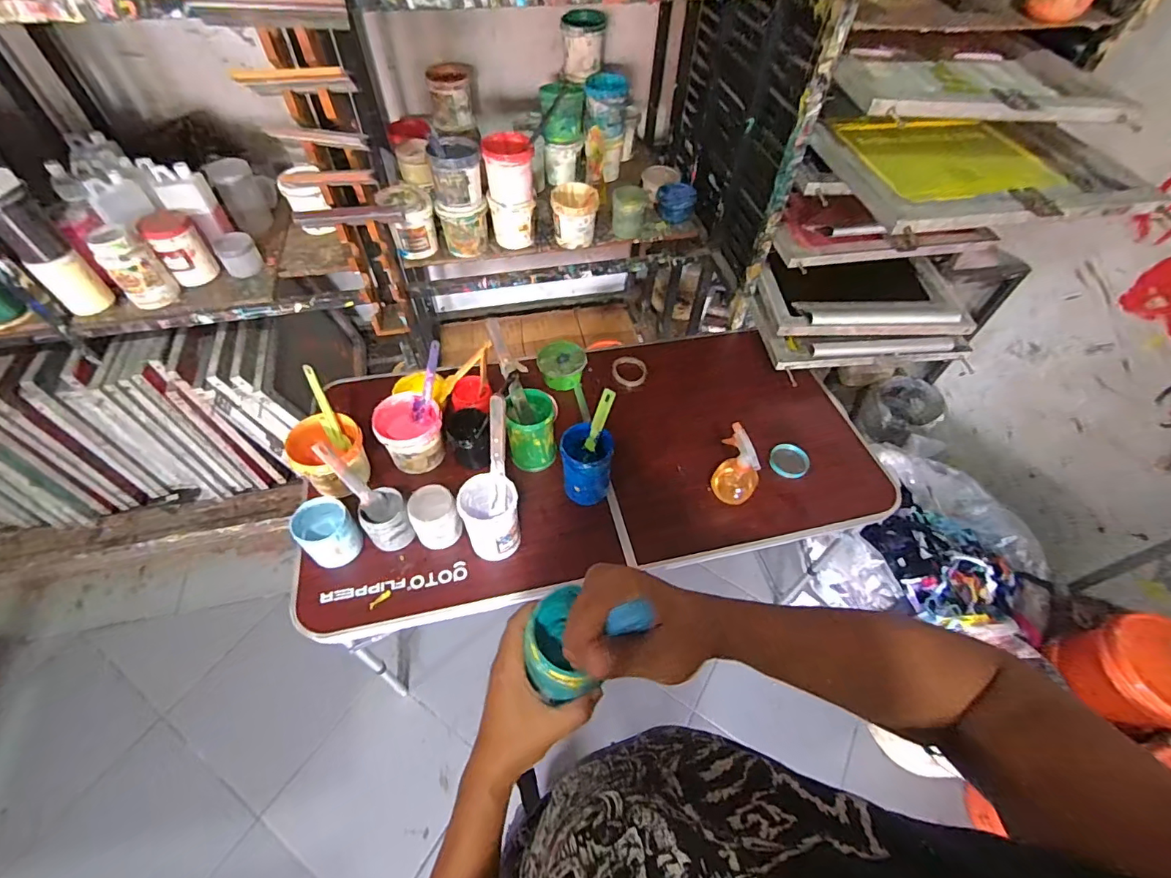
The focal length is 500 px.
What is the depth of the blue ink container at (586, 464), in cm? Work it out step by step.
Edge pixels: (587, 423), (577, 505)
Real span ~ 16.0 cm
Span in pixels = sqrt((587 - 577)**2 + (505 - 423)**2) = 83 px
Depth = focal length * real span / span in pixels = 500 * 16.0 / 83 = 96.4 cm
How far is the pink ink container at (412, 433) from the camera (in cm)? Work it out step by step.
Edge pixels: (408, 391), (408, 474)
Real span ~ 16.8 cm
Span in pixels = 474 - 391 = 83 px
Depth = focal length * real span / span in pixels = 500 * 16.8 / 83 = 101.2 cm
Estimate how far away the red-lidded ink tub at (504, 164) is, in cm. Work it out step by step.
Edge pixels: (508, 131), (508, 206)
Real span ~ 18.7 cm
Span in pixels = 206 - 131 = 75 px
Depth = focal length * real span / span in pixels = 500 * 18.7 / 75 = 124.7 cm
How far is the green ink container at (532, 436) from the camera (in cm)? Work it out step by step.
Edge pixels: (530, 388), (532, 472)
Real span ~ 16.9 cm
Span in pixels = sqrt((532 - 530)**2 + (472 - 388)**2) = 84 px
Depth = focal length * real span / span in pixels = 500 * 16.9 / 84 = 100.6 cm
